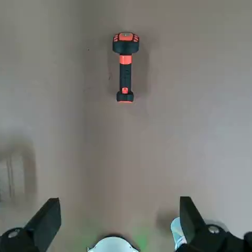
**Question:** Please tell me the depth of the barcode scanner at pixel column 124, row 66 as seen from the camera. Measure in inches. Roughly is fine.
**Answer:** Maybe 21 in.

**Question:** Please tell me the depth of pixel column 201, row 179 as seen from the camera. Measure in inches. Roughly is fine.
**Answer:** Maybe 27 in.

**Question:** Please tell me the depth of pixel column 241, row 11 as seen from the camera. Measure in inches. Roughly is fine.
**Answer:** Maybe 22 in.

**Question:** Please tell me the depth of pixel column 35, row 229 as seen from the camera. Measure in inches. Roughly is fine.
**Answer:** Maybe 4 in.

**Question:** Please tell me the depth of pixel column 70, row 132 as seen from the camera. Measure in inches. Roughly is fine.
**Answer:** Maybe 26 in.

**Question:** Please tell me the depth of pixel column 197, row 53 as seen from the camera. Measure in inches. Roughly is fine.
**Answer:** Maybe 23 in.

